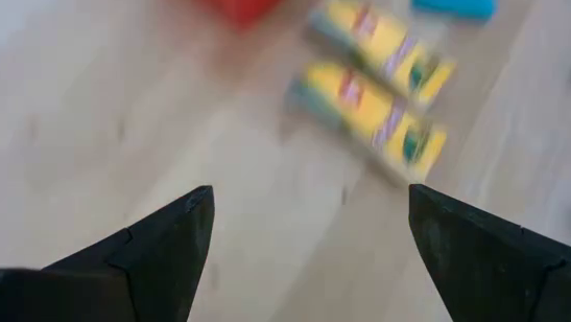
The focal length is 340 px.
Operator: Can you tell whether the yellow crayon pack seen at (363,29) is broader than 70 mm? Reply YES or NO.
Robot: NO
Operator: Distance of the blue eraser seen at (464,1) from the lens?
Robot: The scene depth at the blue eraser seen at (464,1) is 238 mm.
Operator: Could you estimate how far the yellow crayon pack seen at (363,29) is from the camera?
Robot: The range from the camera to the yellow crayon pack seen at (363,29) is 209 mm.
